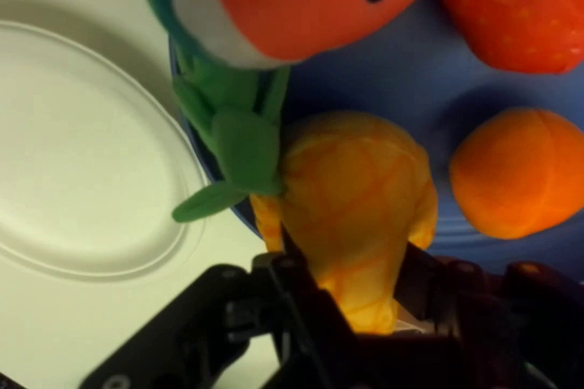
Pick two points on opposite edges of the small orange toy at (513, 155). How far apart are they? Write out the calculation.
Real size ~ 5.1 cm
Edges: (492, 118), (554, 225)
Apparent size = sqrt((554 - 492)**2 + (225 - 118)**2) = 124 px
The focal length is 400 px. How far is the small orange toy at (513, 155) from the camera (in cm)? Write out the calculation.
Distance = focal length * real size / apparent size = 400 * 5.1 / 124 = 16.5 cm
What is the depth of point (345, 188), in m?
0.136
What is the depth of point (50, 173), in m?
0.235
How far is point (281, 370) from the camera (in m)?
0.087
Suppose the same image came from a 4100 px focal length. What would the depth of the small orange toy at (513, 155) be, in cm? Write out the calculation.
Distance = focal length * real size / apparent size = 4100 * 5.1 / 124 = 168.6 cm
